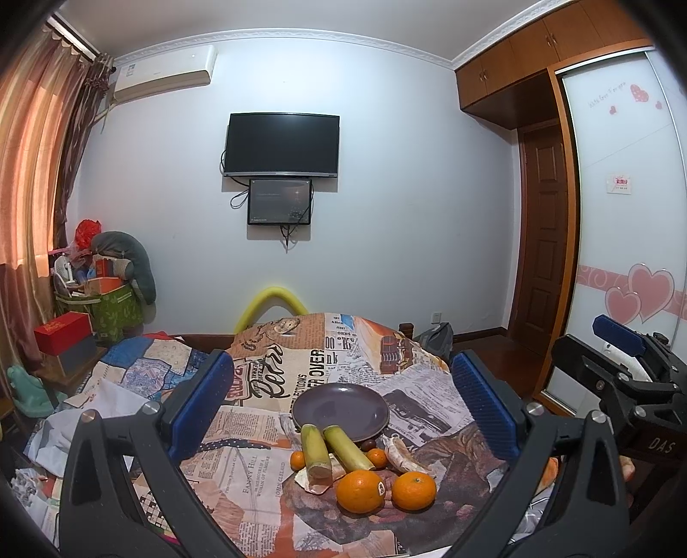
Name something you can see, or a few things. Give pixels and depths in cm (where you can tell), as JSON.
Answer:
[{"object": "brown door", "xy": [542, 240], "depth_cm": 178.2}, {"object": "air conditioner", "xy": [165, 72]}, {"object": "dark television", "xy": [282, 144], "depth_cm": 146.4}, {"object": "bare round purple plate", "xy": [341, 407], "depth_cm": 51.0}, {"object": "print-covered table", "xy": [265, 468], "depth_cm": 31.9}, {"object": "smaller screen", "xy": [278, 201], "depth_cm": 153.3}]

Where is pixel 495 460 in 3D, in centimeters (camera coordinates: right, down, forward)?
(27.3, 33.2, 33.2)

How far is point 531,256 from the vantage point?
1.918 meters

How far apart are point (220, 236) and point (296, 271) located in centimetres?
55.3

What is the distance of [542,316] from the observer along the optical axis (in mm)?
1787

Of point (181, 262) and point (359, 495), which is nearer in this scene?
point (359, 495)

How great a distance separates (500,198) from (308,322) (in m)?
2.078

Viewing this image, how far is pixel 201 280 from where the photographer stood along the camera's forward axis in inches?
61.70

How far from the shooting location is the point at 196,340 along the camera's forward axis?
102.8 centimetres

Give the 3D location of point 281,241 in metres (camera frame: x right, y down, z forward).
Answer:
(-0.401, -0.228, 1.658)

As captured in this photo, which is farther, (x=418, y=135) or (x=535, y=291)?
(x=535, y=291)

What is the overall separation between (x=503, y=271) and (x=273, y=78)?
251.1 cm

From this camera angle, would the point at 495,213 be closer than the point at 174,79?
No

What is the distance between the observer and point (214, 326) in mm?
1639

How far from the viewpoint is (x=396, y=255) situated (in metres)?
1.863

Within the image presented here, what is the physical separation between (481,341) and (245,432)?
231.1cm

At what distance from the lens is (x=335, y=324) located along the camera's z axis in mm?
941

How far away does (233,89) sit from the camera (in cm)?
136.5
